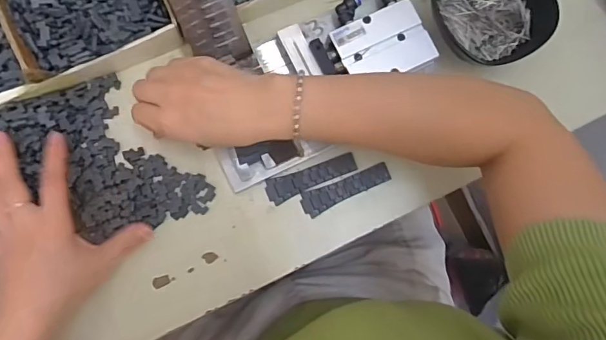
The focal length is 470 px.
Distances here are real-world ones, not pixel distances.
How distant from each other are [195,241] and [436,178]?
0.241m

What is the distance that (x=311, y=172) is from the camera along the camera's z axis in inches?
17.07

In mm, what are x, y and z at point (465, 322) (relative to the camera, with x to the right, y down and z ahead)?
(113, 106, 327)

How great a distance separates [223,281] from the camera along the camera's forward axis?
416mm

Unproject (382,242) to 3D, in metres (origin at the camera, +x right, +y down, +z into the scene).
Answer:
(0.102, 0.093, 0.604)

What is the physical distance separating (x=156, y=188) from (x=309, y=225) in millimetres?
141

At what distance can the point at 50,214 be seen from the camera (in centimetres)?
36.9

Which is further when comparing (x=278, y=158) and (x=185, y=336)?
(x=185, y=336)

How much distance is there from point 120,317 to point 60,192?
0.117 meters

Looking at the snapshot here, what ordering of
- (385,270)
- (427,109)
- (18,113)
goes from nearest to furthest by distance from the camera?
(427,109)
(18,113)
(385,270)

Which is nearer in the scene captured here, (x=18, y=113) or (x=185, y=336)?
(x=18, y=113)

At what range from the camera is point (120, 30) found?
0.395 meters

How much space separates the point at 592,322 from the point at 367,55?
268mm

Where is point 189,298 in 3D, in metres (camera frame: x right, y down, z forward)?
(-0.099, 0.112, 0.413)

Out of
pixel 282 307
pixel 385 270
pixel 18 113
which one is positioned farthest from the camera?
pixel 385 270

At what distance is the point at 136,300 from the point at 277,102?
0.212 meters

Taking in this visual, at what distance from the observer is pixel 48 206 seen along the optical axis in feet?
1.216

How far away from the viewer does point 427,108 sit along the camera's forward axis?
1.165 ft

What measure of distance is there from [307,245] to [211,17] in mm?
216

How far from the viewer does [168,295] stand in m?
0.411

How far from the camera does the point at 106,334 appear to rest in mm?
397

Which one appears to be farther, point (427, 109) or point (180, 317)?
point (180, 317)

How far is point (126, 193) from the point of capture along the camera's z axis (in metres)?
0.407
